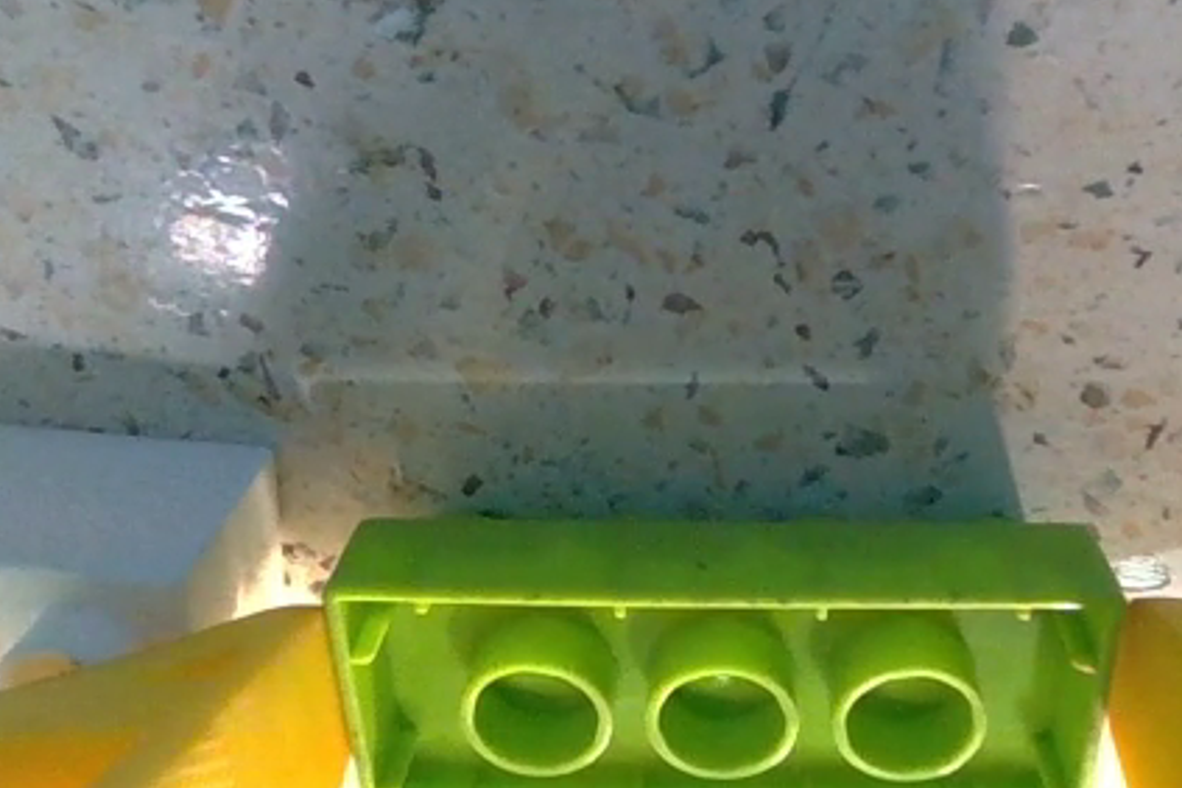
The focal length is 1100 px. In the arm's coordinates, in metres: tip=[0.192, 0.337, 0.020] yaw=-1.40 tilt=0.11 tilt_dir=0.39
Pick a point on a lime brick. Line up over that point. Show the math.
Lime brick: at (725, 688)
Going straight down, the gripper lands at: (727, 657)
Error right in the picture ≈ 0.000 m
Error up in the picture ≈ -0.006 m
Picture right, in the arm's axes = (cos(yaw), sin(yaw)) = (cos(-1.40), sin(-1.40)) = (0.170, -0.985)
Picture up, in the arm's axes = (-sin(yaw), cos(yaw)) = (0.985, 0.170)
Move = error right · picture right + error up · picture up = 0.000 · (0.170, -0.985) + (-0.006) · (0.985, 0.170) = (-0.006, -0.001) m
Target = tip + move = (0.192, 0.337) + (-0.006, -0.001) = (0.186, 0.336) m
Length of the move = √((-0.006)² + (-0.001)²) = 0.006 m
Already lined up (within 0.02 m)? 0.006 < 0.02, so yes
